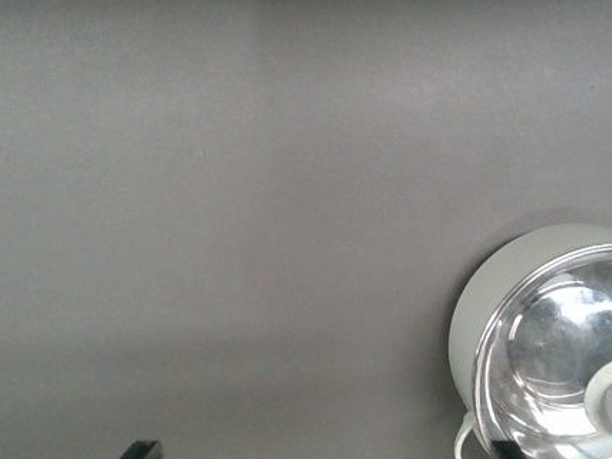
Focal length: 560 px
Find a lidded pot. Give the pixel, then the depth in millimetres. It may not be in the frame, in which case answer 'n/a'. (605, 377), 424 mm
What's the depth of point (605, 128) in this frame in millimetres? Roughly is fine. Digits only. 547
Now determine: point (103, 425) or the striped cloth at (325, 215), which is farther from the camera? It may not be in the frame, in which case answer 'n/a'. n/a
